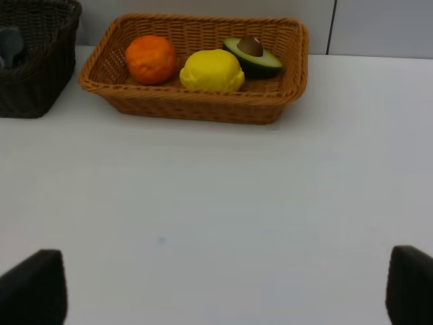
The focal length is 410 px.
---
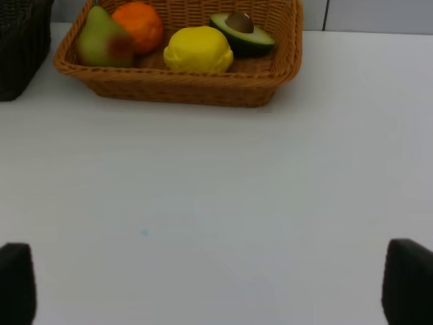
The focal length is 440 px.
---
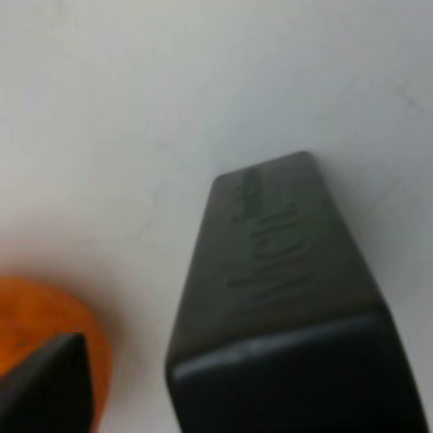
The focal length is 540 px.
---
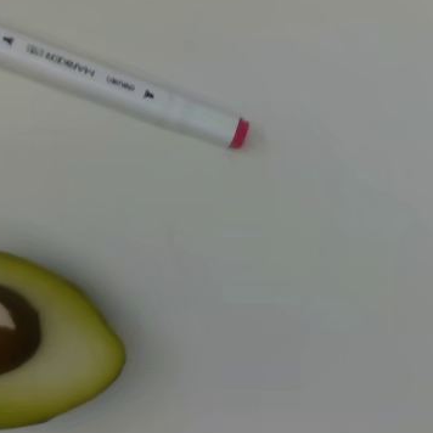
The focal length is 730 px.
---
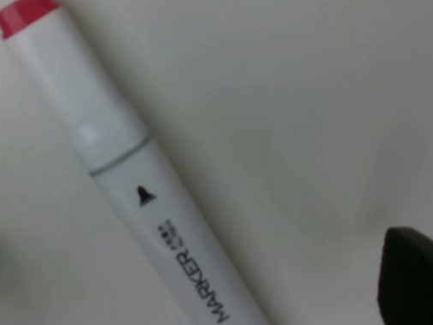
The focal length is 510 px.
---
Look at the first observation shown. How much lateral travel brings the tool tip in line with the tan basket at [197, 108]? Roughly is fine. 27mm left
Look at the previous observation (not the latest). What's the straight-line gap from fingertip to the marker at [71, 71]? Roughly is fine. 246mm
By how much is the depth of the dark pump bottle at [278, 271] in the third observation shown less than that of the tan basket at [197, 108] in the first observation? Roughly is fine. 440mm
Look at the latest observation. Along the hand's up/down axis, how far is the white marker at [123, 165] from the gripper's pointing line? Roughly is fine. 26mm up
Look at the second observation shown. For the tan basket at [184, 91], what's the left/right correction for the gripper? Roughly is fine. 19mm left
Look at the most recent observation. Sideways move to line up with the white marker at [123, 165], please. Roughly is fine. 13mm left
